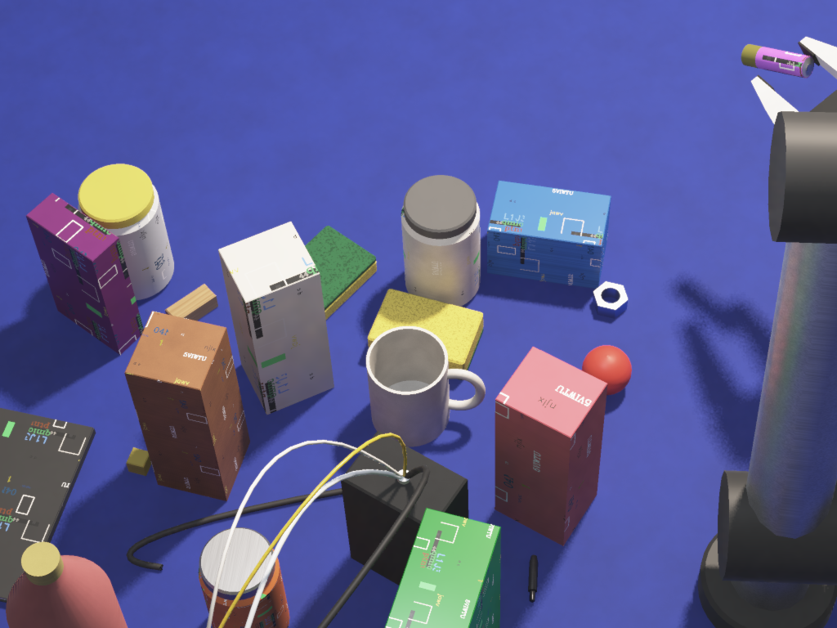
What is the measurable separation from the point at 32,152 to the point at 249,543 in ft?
2.14

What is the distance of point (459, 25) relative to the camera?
2164 millimetres

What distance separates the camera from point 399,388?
1.87 metres

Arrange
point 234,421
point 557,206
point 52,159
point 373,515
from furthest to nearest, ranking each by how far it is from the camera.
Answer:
point 52,159 → point 557,206 → point 234,421 → point 373,515

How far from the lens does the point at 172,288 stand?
195.7cm

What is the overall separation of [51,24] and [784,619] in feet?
3.66

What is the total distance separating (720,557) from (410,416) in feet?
1.10

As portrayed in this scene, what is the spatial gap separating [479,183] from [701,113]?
27.1cm

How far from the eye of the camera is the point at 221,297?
194.8 centimetres

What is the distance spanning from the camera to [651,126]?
2.06 meters

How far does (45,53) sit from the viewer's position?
2159 millimetres

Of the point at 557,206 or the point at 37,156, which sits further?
the point at 37,156

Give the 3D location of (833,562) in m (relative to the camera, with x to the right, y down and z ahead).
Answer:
(0.359, 0.215, 1.584)

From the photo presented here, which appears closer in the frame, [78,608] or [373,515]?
[78,608]

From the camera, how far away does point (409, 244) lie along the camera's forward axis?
185.4 centimetres

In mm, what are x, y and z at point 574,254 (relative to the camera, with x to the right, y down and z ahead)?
(161, -61, 1897)

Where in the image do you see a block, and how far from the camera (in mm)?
(139, 461), 1814 mm

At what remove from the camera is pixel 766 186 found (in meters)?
2.01
